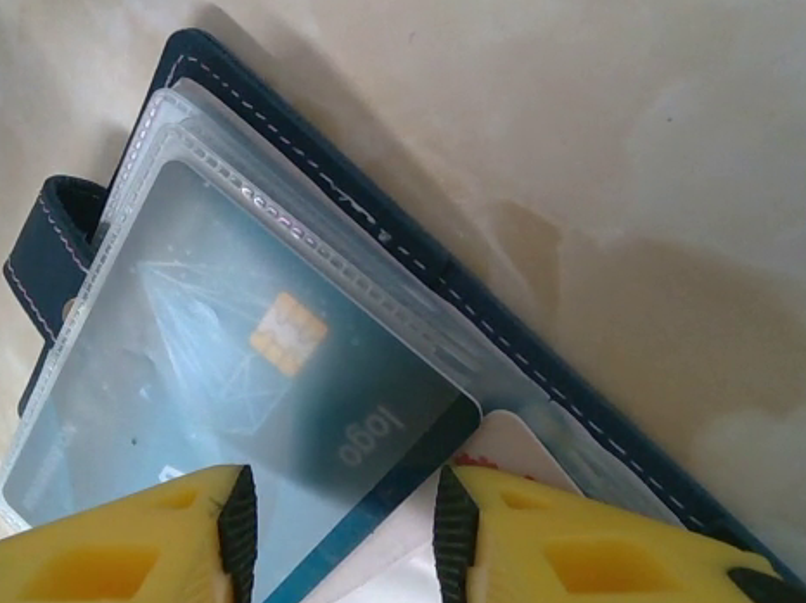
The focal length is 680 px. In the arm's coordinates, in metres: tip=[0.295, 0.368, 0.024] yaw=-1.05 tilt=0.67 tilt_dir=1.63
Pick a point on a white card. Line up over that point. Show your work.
White card: pixel (524, 453)
Spot straight below the gripper: (358, 494)
Offset right in the picture ≈ 0.022 m
Offset up in the picture ≈ 0.010 m
Picture right, in the arm's axes = (cos(yaw), sin(yaw)) = (cos(-1.05), sin(-1.05)) = (0.498, -0.867)
Picture up, in the arm's axes = (-sin(yaw), cos(yaw)) = (0.867, 0.498)
Move = offset right × picture right + offset up × picture up = 0.022 × (0.498, -0.867) + 0.010 × (0.867, 0.498) = (0.020, -0.014) m
New position = tip + move = (0.295, 0.368) + (0.020, -0.014) = (0.315, 0.354) m
Distance to move = √(0.020² + (-0.014)²) = 0.024 m
Lined up before moving (within 0.02 m)? 0.024 ≥ 0.02, so no
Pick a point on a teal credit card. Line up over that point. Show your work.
Teal credit card: pixel (229, 355)
Spot straight below the gripper: (358, 494)
Offset right in the picture ≈ -0.018 m
Offset up in the picture ≈ 0.019 m
Picture right, in the arm's axes = (cos(yaw), sin(yaw)) = (cos(-1.05), sin(-1.05)) = (0.498, -0.867)
Picture up, in the arm's axes = (-sin(yaw), cos(yaw)) = (0.867, 0.498)
Move = offset right × picture right + offset up × picture up = -0.018 × (0.498, -0.867) + 0.019 × (0.867, 0.498) = (0.008, 0.025) m
New position = tip + move = (0.295, 0.368) + (0.008, 0.025) = (0.303, 0.393) m
Distance to move = √(0.008² + 0.025²) = 0.026 m
Lined up before moving (within 0.02 m)? 0.026 ≥ 0.02, so no
